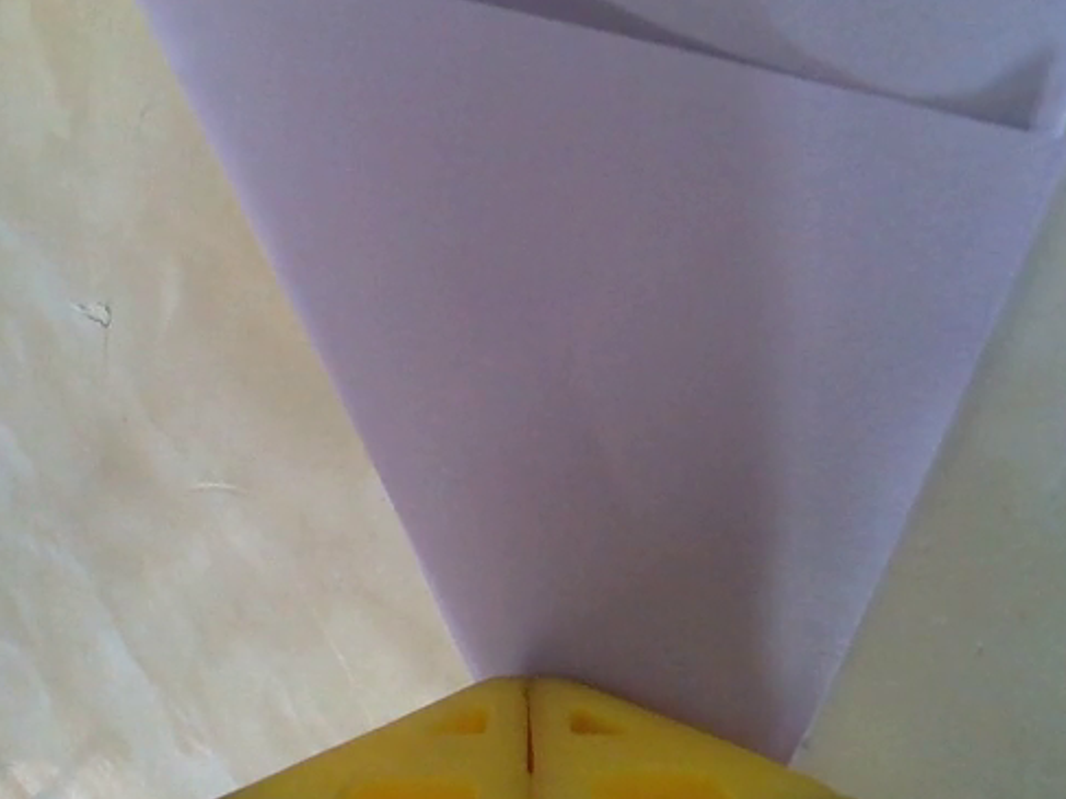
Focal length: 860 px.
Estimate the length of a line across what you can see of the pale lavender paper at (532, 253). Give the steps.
True size ~ 6.3 cm
Opposite edges: (446, 615), (586, 29)
Size in pixels = sqrt((586 - 446)**2 + (615 - 29)**2) = 602 px
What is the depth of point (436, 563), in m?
0.098
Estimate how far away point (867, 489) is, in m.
0.070
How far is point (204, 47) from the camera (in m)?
0.101
